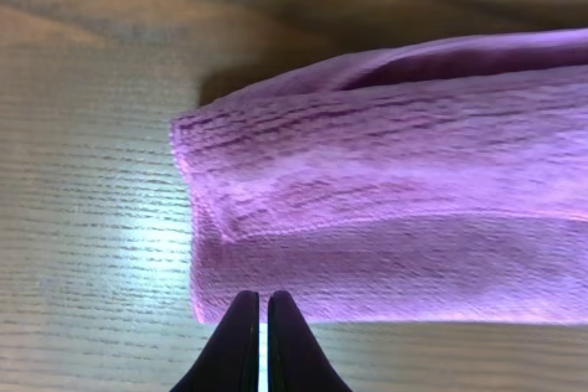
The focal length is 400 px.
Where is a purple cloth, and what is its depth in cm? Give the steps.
Pixel: (419, 176)
Endpoints: (413, 46), (413, 320)
Size in pixels = 320 − 46 = 274 px
Actual size ≈ 9.9 cm
Distance = focal length × actual size ÷ size in pixels = 400 × 9.9 ÷ 274 = 14.5 cm
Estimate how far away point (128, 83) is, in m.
0.158
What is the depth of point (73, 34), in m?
0.153
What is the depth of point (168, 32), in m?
0.153
